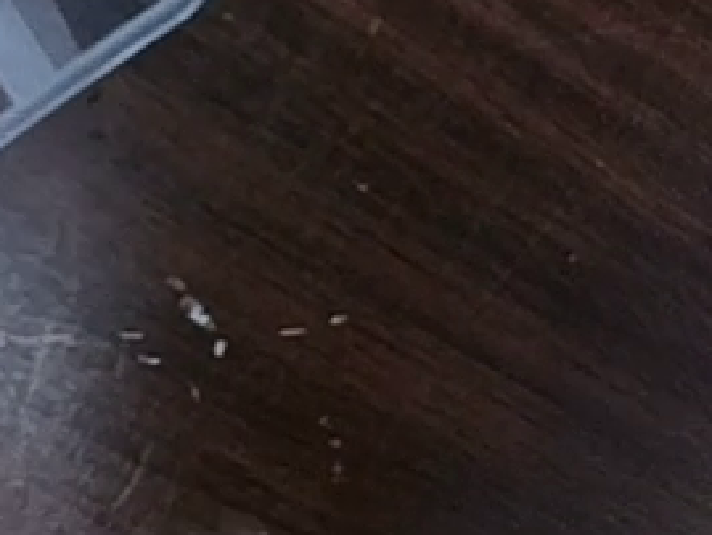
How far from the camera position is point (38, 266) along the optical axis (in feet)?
0.34

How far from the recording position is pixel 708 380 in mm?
119

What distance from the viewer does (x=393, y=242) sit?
0.11 metres

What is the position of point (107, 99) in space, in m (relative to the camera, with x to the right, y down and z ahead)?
(-0.029, -0.019, 0.100)

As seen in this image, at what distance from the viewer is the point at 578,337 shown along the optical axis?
11.4 cm

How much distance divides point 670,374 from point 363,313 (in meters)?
0.04

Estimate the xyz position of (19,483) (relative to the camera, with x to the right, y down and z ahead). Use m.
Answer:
(-0.044, 0.029, 0.112)

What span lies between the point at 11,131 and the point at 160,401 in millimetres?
41

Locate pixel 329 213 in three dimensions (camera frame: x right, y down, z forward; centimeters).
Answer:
(-0.3, -0.6, 10.6)

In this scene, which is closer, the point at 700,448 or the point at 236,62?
the point at 236,62

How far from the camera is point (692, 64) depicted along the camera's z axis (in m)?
0.11

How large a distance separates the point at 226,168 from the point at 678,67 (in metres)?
0.06

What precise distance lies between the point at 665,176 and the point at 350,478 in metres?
0.06

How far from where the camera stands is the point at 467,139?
0.347 ft

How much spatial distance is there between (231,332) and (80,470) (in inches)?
1.11

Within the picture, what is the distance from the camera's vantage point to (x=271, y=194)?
0.345 ft

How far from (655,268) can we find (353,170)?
4.2 centimetres

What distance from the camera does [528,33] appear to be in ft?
0.34

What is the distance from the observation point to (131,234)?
105 millimetres
